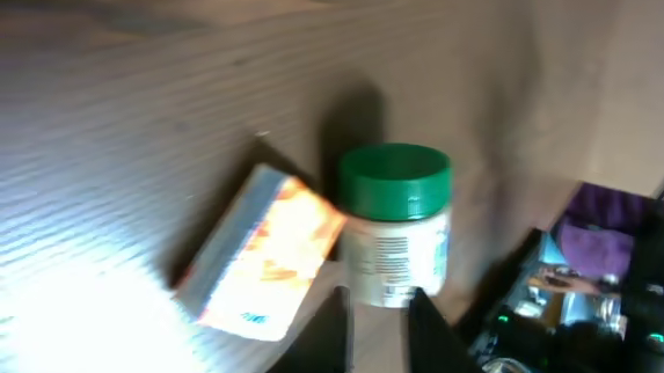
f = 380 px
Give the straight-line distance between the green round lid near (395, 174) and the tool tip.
110 mm
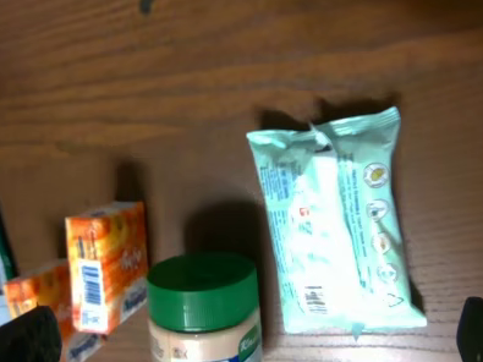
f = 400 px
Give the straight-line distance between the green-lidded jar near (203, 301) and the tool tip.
118 mm
